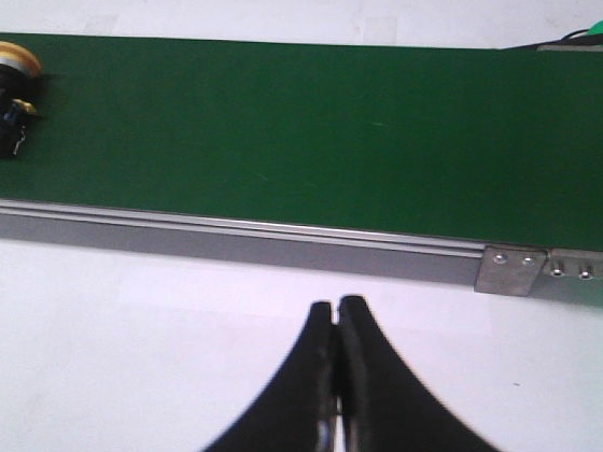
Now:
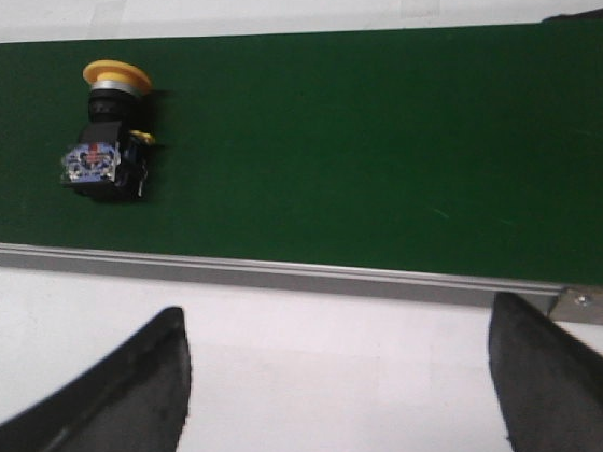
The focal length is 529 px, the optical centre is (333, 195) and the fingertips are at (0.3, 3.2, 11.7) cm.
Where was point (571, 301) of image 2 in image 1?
[491, 262]
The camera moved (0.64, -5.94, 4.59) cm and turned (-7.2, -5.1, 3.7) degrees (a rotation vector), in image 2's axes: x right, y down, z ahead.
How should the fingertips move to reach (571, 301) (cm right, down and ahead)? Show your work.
In image 1: (491, 262)
Lens distortion: small
Without the rotation = (491, 262) rotated by (7.2, 5.1, -3.7) degrees = (545, 184)
Disparity in y = 184 - 301 = -117 px
Pixels from centre = 184 - 195 = -11 px
Depth = (focal length · move down - pixels from centre · move ahead) / disparity = (529 · (-5.94) - (-11) · 4.59) / (-117) = (-3142.26 - (-50.49)) / (-117) = -3091.77 / (-117) = 26.4 cm
Right of the camera ≈ 11.7 cm
Down from the camera ≈ 5.3 cm
From the fingertips = (right, down, depth) - fingertips = (11.7, 5.3, 26.4) - (0.3, 3.2, 11.7) = (11.4, 2.1, 14.7) cm
Would the fingertips close on that exact spot? no
